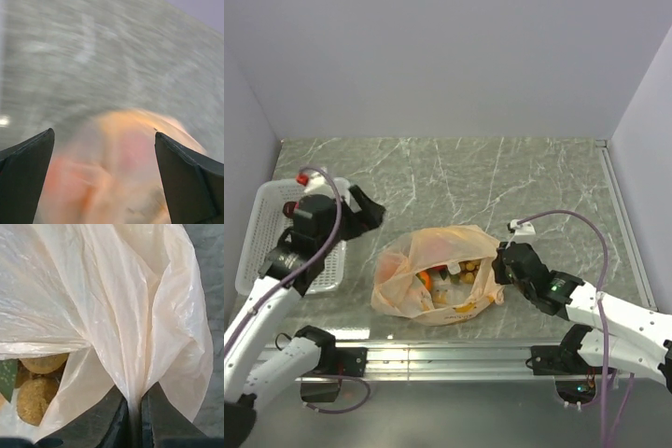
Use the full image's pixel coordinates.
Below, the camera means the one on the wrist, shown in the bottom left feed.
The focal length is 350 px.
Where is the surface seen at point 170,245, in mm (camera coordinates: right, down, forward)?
(26, -41, 153)

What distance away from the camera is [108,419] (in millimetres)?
93

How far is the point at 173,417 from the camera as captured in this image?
9.3cm

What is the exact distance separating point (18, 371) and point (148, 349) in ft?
0.287

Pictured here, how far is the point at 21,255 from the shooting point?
0.167 metres

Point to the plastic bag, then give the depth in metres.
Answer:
(39, 261), 0.164 metres

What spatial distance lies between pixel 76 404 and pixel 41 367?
33 mm

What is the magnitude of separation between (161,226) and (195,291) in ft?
0.125

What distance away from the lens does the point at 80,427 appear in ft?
0.290

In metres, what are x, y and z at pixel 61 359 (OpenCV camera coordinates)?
(-0.025, 0.012, 0.176)

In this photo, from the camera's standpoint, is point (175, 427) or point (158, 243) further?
point (158, 243)

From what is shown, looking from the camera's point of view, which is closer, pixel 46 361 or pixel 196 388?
pixel 196 388

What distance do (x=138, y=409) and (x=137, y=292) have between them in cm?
5.5

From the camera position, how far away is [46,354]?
161mm

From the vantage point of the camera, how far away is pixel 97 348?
138 millimetres

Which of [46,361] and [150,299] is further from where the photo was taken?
[46,361]

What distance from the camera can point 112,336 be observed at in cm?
13.8

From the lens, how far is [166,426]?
8.7 centimetres
